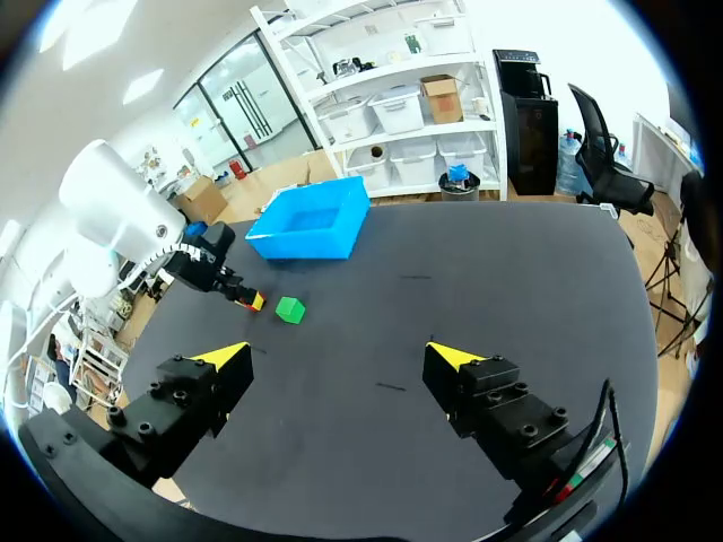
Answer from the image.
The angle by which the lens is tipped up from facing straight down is 45 deg.
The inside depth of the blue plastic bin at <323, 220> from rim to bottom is 69 mm.
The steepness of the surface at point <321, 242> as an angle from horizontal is 87 deg.
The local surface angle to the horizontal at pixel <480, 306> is 0 deg.
